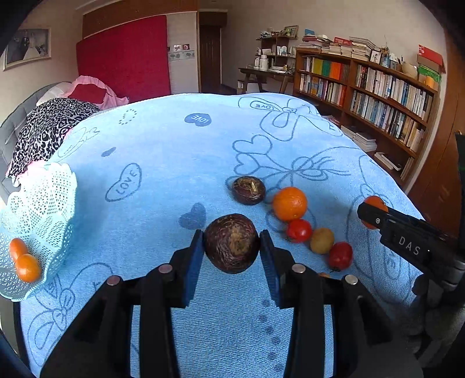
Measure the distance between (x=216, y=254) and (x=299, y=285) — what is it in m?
0.06

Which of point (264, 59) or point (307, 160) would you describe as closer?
point (307, 160)

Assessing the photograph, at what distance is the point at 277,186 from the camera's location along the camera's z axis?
0.768 ft

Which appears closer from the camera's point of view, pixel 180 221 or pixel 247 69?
pixel 180 221

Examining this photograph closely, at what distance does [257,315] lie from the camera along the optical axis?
0.12m

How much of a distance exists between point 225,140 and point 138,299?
293mm

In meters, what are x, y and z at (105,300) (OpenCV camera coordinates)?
(-0.052, 0.045, 0.049)

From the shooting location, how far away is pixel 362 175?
0.26 metres

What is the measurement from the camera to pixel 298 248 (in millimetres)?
168

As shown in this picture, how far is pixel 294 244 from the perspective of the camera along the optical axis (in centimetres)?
17.2

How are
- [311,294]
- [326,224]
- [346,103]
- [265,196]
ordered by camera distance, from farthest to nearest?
1. [346,103]
2. [265,196]
3. [326,224]
4. [311,294]

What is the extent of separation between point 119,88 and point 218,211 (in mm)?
3510

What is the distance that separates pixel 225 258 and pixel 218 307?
5.9 cm

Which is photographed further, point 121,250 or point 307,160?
point 307,160

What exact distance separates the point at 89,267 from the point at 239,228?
17.1 cm

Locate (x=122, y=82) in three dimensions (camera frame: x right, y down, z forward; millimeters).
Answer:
(-1964, -1948, 2344)

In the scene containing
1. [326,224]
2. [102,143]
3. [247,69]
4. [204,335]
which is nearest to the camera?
[204,335]

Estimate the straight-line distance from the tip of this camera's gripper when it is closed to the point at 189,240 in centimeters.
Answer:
6.3

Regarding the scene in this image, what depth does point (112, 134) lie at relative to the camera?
34.2cm

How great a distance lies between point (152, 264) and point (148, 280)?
0.332 feet

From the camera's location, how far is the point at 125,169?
0.834ft

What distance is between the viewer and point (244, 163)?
0.882 feet

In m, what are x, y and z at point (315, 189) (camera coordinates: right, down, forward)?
(0.120, -0.002, 0.232)

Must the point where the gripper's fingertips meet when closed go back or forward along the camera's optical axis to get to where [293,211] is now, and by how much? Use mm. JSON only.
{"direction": "forward", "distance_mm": 46}

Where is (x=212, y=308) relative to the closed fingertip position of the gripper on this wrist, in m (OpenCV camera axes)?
(-0.015, 0.063, -0.005)

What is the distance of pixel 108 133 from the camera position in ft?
1.13

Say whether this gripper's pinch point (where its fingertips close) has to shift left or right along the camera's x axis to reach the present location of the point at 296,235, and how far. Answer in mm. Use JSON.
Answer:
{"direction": "right", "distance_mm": 65}
